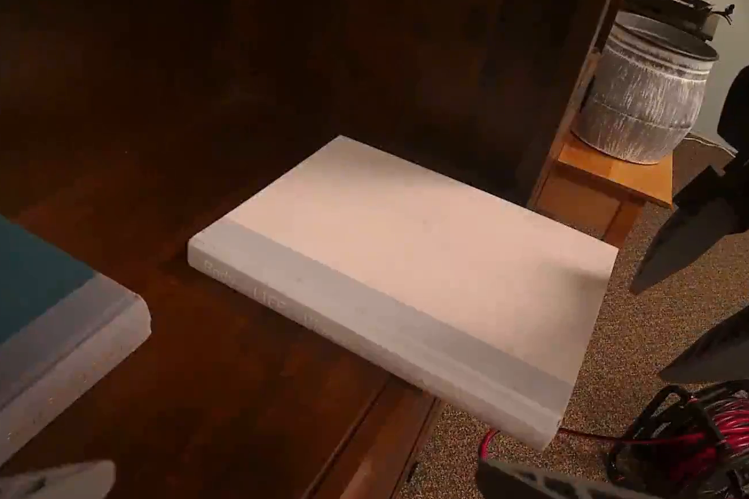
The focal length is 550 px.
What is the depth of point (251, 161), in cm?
46.3
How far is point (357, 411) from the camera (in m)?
0.295
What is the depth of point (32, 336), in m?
0.270
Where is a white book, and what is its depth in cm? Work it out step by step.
Position in the image: (444, 282)
Edges: (249, 199), (584, 351)
Size in the image = √((584 − 249)² + (351 − 199)²) = 368 px
Real size ≈ 23.6 cm
Distance = focal length × real size / size in the image = 550 × 23.6 / 368 = 35.3 cm
